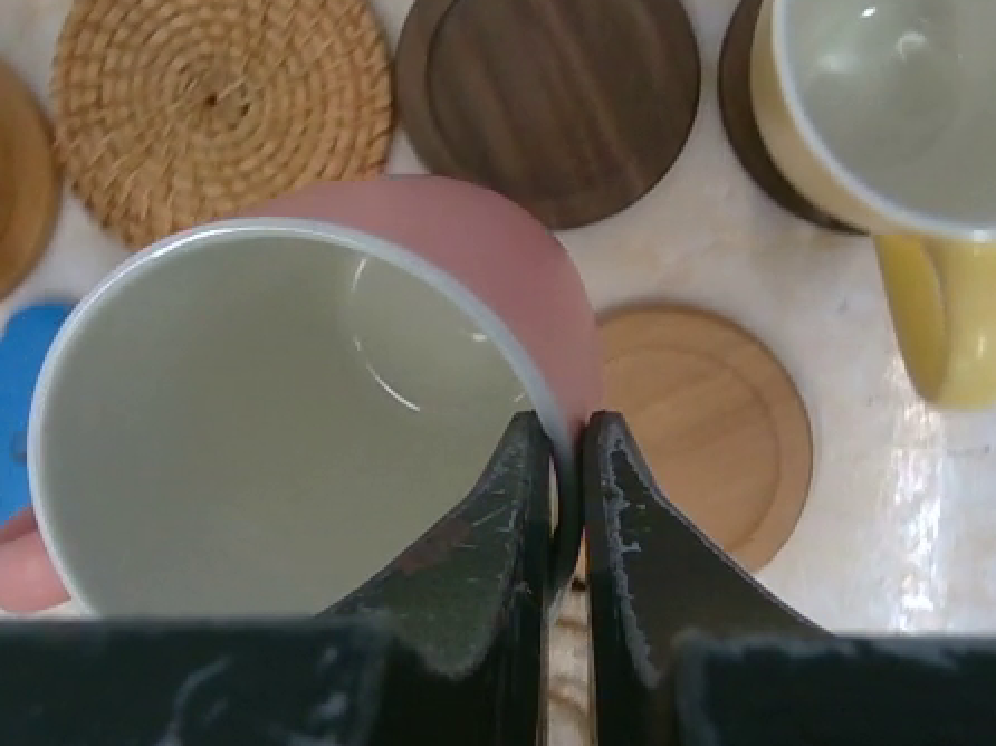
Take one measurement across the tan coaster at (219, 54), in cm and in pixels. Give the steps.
True size: about 10.4 cm
Opposite edges: (56, 117), (374, 19)
Size in the image = sqrt((374 - 56)^2 + (117 - 19)^2) = 333 px
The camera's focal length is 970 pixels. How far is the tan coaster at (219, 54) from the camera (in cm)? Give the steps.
Distance = focal length * true size / size in the image = 970 * 10.4 / 333 = 30.3 cm
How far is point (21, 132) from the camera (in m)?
0.294
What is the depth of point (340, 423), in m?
0.191
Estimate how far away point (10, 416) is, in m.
0.305
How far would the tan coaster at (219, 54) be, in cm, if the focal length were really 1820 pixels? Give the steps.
Distance = focal length * true size / size in the image = 1820 * 10.4 / 333 = 56.8 cm
